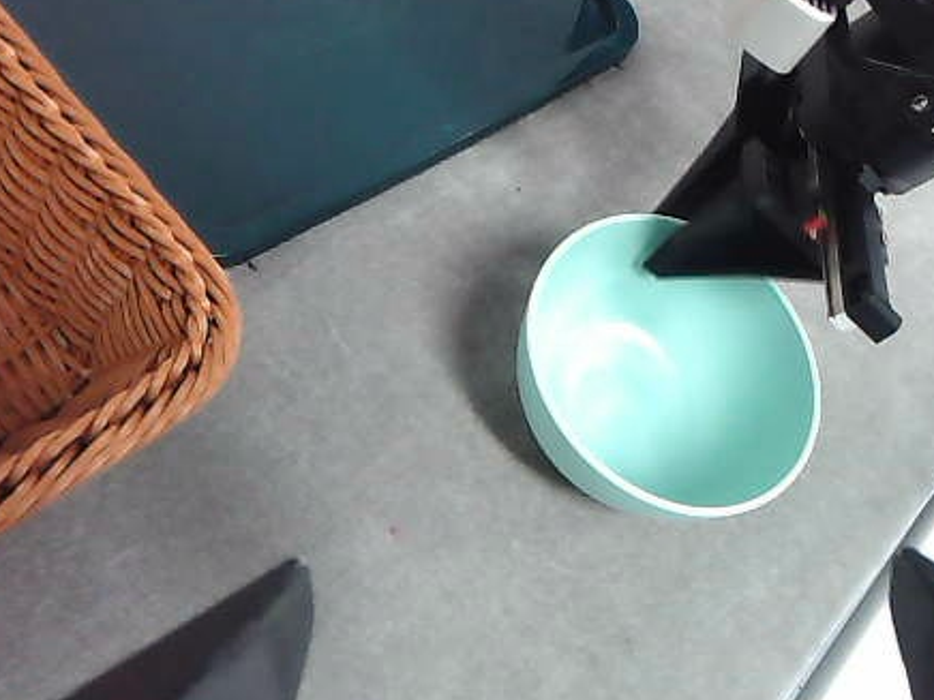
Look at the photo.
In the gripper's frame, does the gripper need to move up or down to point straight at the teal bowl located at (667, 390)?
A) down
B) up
A) down
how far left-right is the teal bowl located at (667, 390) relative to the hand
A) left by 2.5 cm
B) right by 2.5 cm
B) right by 2.5 cm
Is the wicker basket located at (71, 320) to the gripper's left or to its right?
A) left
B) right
A) left
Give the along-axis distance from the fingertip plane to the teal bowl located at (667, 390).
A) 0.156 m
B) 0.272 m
B) 0.272 m
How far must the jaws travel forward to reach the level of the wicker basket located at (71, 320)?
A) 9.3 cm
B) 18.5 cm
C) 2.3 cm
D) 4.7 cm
B) 18.5 cm
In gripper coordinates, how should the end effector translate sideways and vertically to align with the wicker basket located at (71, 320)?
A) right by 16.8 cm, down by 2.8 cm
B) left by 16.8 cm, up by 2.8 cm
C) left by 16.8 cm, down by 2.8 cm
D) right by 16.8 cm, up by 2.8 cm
C) left by 16.8 cm, down by 2.8 cm
